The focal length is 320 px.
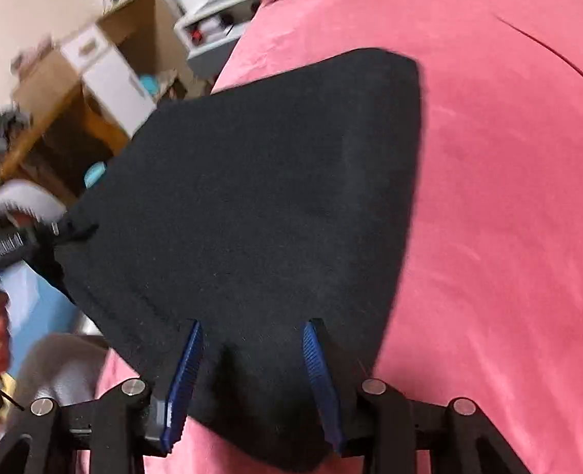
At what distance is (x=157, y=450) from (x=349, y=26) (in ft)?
1.81

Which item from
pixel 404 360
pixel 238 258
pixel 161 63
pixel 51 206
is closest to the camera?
pixel 404 360

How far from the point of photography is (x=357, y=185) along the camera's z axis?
0.20 metres

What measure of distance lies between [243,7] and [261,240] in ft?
5.79

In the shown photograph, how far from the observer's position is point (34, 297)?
1.981 feet

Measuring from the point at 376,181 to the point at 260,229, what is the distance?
8.5cm

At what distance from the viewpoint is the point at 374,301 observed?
0.17m

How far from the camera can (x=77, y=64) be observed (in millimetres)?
907

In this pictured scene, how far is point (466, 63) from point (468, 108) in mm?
96

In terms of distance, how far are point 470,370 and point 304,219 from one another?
13.6 cm

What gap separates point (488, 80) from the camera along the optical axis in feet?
0.81

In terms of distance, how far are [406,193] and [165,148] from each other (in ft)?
0.73

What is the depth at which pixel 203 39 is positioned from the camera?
141.7 centimetres

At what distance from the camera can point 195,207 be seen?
221mm

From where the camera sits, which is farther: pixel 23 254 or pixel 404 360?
pixel 23 254

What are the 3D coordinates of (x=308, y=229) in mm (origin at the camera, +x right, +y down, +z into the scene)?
(11, -5, 194)

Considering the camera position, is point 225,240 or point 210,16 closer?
point 225,240

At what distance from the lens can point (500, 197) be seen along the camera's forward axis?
178 millimetres

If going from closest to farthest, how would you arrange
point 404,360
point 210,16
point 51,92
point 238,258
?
1. point 404,360
2. point 238,258
3. point 51,92
4. point 210,16

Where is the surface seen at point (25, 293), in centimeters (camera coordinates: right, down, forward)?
(-73.6, 16.1, 63.1)

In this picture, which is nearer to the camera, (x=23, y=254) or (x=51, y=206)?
(x=23, y=254)

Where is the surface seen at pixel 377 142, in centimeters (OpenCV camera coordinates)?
(6.3, -6.6, 21.1)

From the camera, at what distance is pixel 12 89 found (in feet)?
3.00
